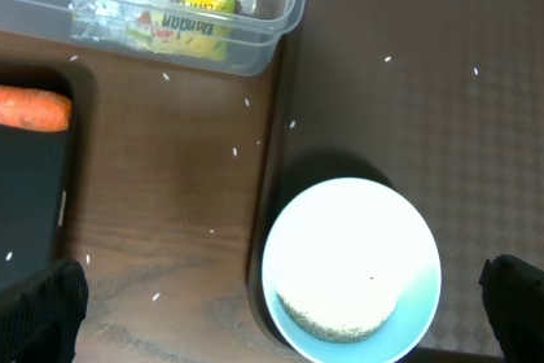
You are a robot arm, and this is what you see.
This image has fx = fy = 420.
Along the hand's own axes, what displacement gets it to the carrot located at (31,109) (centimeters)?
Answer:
left 17.1 centimetres, down 3.9 centimetres, forward 18.7 centimetres
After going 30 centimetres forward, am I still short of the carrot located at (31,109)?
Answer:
no
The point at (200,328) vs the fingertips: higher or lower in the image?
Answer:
lower
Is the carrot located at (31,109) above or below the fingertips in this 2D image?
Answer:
above
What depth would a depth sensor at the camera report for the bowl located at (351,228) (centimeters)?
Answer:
30.6 centimetres
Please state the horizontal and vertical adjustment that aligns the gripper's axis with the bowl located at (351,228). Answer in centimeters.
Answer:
right 4.8 centimetres, down 12.7 centimetres
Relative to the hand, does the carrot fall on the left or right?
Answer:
left
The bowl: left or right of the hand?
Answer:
right
